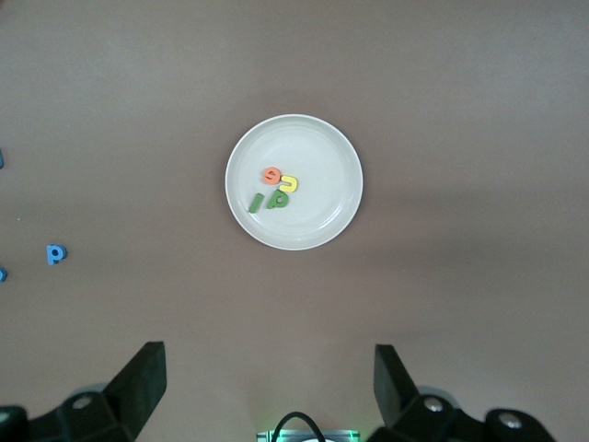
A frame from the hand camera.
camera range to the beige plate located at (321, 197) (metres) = 0.541
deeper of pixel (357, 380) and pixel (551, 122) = pixel (357, 380)
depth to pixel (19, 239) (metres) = 0.563
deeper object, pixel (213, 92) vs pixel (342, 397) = pixel (342, 397)
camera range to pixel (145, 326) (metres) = 0.608
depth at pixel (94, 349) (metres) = 0.620
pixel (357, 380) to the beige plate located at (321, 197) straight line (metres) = 0.344
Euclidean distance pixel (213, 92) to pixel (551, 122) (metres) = 0.490
